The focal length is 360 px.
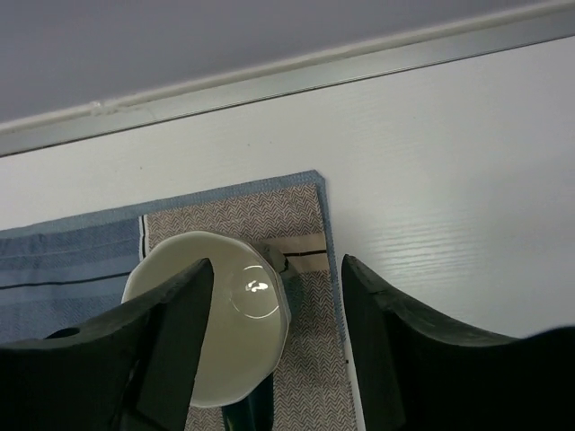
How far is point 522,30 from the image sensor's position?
270 mm

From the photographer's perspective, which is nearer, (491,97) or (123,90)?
(491,97)

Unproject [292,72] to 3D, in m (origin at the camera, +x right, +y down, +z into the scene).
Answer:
(0.003, -0.123, 0.298)

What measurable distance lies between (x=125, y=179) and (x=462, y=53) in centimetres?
29.7

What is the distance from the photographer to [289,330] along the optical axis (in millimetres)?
265

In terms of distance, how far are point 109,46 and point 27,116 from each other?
14.7cm

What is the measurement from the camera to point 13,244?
1.030 feet

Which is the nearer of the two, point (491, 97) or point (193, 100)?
point (491, 97)

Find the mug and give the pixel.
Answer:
(212, 314)

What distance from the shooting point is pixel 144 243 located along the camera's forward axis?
0.288 meters

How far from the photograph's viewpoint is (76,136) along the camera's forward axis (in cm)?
32.7

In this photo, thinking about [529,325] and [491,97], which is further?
[491,97]

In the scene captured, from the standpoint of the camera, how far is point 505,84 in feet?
0.871

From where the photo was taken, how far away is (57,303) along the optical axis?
29.3cm

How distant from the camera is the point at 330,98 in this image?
0.287m

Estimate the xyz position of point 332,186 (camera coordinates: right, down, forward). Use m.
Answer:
(0.034, -0.025, 0.276)

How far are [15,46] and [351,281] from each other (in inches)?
10.78

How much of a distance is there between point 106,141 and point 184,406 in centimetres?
27.8
